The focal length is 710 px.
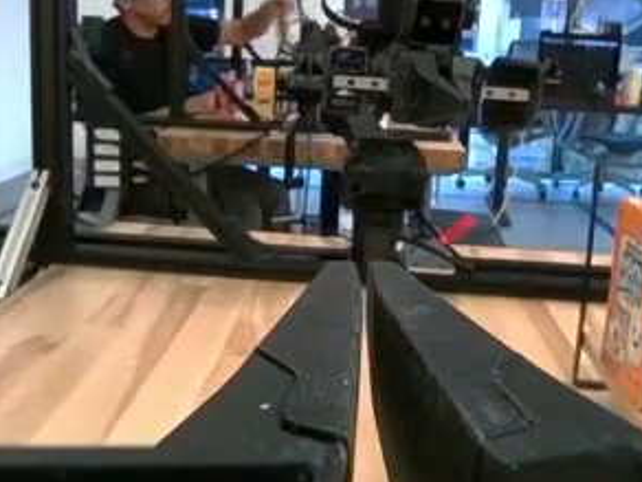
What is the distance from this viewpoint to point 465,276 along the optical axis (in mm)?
764

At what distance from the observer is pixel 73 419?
493 mm

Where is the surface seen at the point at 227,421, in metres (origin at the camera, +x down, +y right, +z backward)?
(0.016, -0.008, -0.064)

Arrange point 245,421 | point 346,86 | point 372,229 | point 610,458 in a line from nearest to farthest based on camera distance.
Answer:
point 610,458 < point 245,421 < point 346,86 < point 372,229

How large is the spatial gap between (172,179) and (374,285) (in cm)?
69.9

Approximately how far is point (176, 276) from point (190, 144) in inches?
48.64

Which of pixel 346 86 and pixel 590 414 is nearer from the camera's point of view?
pixel 590 414

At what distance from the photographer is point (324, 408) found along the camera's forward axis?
0.215ft

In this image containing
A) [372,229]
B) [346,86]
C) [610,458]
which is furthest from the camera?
[372,229]

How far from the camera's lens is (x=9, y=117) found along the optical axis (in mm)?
3894

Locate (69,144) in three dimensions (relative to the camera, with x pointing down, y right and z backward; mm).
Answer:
(-106, -277, -774)

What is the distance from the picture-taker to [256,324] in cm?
65.4

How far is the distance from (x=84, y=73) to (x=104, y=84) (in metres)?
0.02

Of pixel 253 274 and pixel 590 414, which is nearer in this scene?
pixel 590 414

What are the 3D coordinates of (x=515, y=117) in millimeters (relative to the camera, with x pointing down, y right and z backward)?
(-106, 167, -612)

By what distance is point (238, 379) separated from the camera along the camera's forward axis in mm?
70

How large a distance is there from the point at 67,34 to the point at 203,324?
1.131 feet

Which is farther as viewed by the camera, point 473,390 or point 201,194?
point 201,194

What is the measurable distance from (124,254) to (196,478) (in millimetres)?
797

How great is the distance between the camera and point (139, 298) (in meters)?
0.71

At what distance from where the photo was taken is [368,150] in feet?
2.39

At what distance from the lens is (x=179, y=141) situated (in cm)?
193.8
